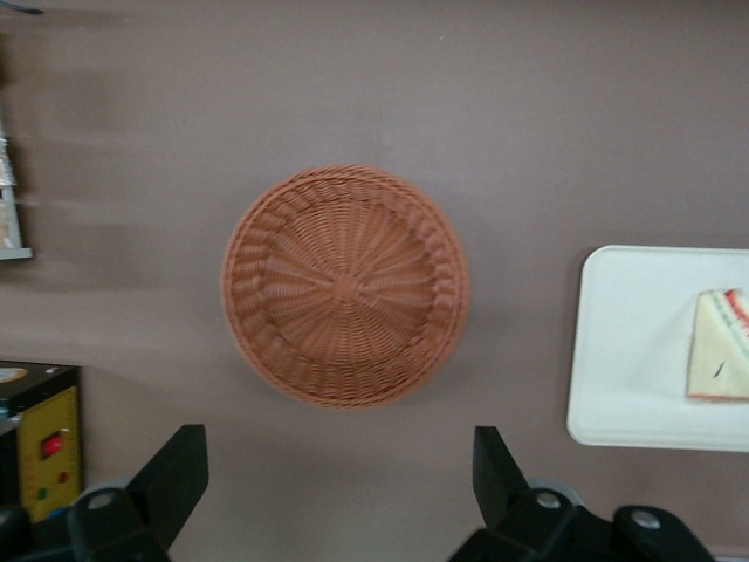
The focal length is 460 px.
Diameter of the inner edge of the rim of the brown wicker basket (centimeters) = 27.3 cm
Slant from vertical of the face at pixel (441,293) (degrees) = 33 degrees
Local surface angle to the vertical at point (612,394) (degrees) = 89 degrees
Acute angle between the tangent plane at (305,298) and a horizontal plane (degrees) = 0 degrees
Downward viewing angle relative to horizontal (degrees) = 82 degrees
